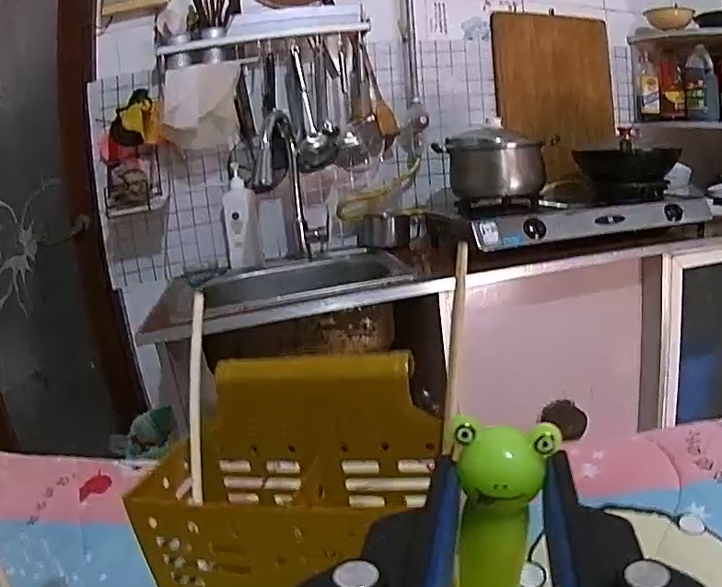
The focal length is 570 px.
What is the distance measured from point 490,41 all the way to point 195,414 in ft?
5.360

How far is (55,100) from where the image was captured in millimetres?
1429

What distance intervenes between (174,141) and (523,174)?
888 millimetres

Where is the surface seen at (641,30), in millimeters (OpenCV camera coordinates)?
(923, -942, 1653)

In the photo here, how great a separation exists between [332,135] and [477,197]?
1.452ft

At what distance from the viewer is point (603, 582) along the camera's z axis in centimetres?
7.0

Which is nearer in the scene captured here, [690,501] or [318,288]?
[690,501]

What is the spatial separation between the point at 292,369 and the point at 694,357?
139.6 centimetres

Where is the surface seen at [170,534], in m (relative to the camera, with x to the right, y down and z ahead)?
(-0.092, 0.105, 0.232)

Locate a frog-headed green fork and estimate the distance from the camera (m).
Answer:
(485, 545), 0.104 m

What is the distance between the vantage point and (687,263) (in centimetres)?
125.4

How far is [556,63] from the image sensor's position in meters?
1.645

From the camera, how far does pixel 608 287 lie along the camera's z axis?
1.275m

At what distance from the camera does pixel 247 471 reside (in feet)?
0.988

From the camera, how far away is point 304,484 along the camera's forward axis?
286mm

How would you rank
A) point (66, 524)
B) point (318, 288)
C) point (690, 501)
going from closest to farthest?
point (690, 501) → point (66, 524) → point (318, 288)

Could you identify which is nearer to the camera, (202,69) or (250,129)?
(202,69)

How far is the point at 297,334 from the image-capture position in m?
1.169
